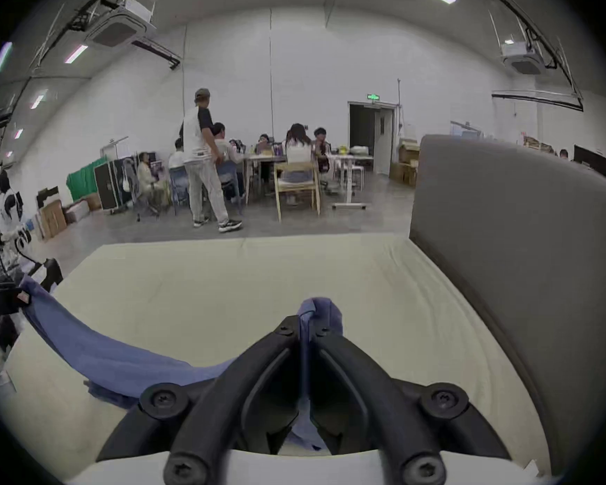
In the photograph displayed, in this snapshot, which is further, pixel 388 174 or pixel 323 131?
pixel 388 174

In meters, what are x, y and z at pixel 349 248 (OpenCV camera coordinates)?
(0.199, 0.027, 0.844)

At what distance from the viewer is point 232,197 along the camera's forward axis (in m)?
3.042

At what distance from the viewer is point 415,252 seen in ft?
2.556

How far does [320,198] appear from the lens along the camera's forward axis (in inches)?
130.92

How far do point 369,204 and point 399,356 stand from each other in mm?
2972

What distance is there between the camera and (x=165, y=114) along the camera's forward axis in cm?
414.9

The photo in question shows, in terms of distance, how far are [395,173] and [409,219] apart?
3.210 metres

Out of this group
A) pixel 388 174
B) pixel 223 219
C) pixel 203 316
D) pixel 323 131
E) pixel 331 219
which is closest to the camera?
pixel 203 316

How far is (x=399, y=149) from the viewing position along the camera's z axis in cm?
485.6

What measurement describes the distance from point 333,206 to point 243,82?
14.541 feet

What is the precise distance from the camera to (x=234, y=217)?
8.770 feet

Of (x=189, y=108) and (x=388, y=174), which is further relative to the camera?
(x=388, y=174)

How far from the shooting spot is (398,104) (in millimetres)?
4446

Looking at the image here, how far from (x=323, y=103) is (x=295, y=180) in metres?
3.651

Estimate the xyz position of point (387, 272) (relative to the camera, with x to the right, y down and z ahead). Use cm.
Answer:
(30.5, 11.1, 67.8)

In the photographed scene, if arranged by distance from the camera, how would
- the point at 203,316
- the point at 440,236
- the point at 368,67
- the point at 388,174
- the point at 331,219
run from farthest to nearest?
the point at 388,174
the point at 368,67
the point at 331,219
the point at 440,236
the point at 203,316

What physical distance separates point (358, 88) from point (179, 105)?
5144 millimetres

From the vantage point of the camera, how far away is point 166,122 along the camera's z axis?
426.5 centimetres

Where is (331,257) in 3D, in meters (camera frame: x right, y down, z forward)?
(0.112, 0.061, 0.785)

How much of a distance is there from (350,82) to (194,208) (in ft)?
16.828

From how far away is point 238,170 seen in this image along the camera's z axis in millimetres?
2668

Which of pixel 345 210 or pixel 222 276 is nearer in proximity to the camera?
pixel 222 276
